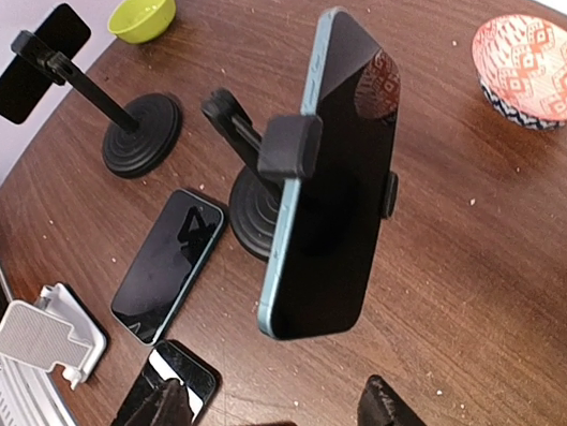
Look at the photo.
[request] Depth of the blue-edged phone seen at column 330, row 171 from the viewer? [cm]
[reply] 14.8 centimetres.
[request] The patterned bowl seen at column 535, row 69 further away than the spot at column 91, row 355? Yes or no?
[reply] No.
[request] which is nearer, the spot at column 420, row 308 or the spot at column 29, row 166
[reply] The spot at column 420, row 308.
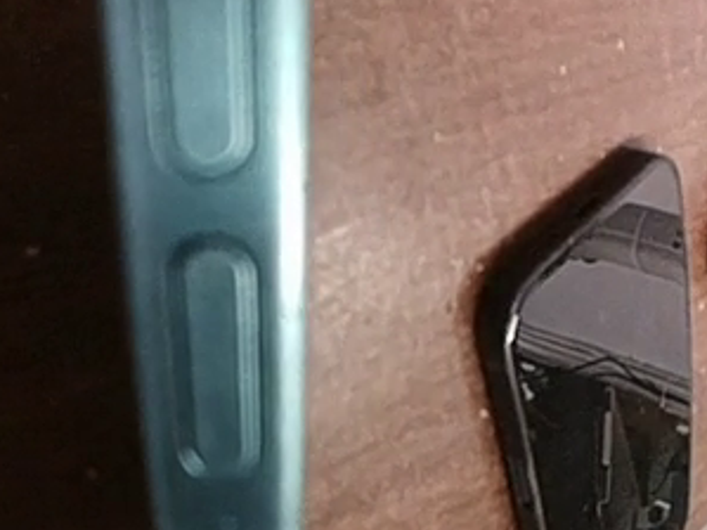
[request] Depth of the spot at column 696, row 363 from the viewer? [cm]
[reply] 23.6 centimetres.
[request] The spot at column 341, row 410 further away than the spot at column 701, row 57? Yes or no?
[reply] No.
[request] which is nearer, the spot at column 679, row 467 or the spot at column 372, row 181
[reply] The spot at column 372, row 181.
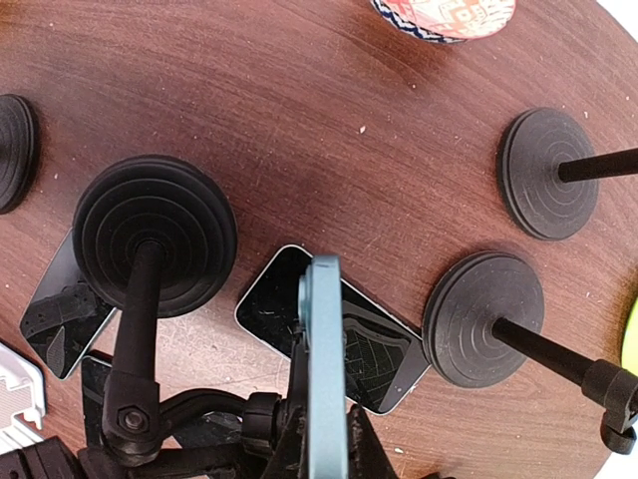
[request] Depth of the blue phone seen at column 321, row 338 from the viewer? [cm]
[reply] 8.5 centimetres.
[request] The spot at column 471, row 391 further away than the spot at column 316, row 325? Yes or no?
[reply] Yes.
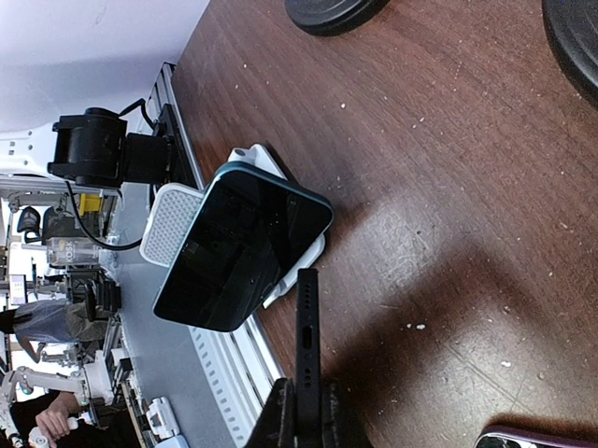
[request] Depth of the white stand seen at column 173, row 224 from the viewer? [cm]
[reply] 17.0 centimetres.
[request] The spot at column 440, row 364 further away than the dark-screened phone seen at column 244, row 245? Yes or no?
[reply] No.
